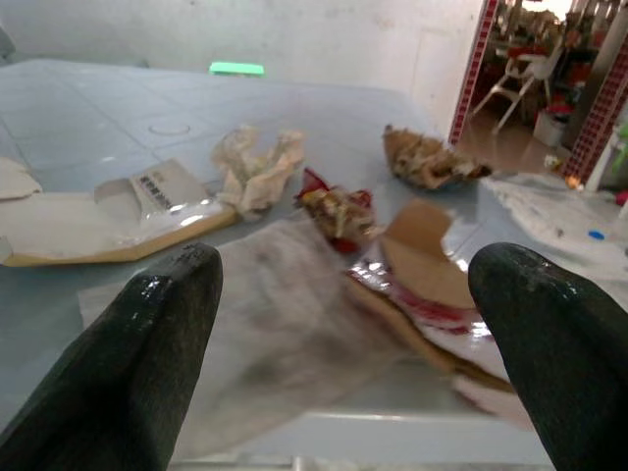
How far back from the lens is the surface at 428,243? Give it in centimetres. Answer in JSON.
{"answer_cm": 29.7}
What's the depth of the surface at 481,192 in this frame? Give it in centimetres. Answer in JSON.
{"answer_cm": 42.6}
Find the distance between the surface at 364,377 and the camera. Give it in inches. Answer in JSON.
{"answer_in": 7.7}
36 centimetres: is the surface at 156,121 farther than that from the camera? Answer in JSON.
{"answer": true}
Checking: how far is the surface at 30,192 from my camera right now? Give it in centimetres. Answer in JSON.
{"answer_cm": 33.3}
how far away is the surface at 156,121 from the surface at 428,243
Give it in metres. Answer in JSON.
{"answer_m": 0.433}
